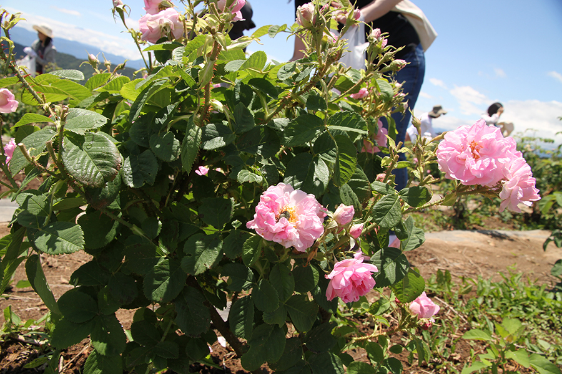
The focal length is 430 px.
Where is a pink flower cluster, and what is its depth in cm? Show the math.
Pixel: (488, 163)
Endpoints: (444, 136), (539, 197)
Apparent size = sqrt((539 - 444)^2 + (197 - 136)^2) = 113 px
Actual size ≈ 10.9 cm
Distance from the camera = focal length * actual size / apparent size = 430 * 10.9 / 113 = 41.5 cm
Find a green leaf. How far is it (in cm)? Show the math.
Pixel: (40, 283)
Endpoints: (29, 257), (59, 315)
Apparent size = sqrt((59 - 29)^2 + (315 - 257)^2) = 65 px
Actual size ≈ 6.3 cm
Distance from the camera = focal length * actual size / apparent size = 430 * 6.3 / 65 = 41.7 cm
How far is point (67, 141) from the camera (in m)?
0.40
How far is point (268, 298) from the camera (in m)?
0.42
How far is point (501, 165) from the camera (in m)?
0.41
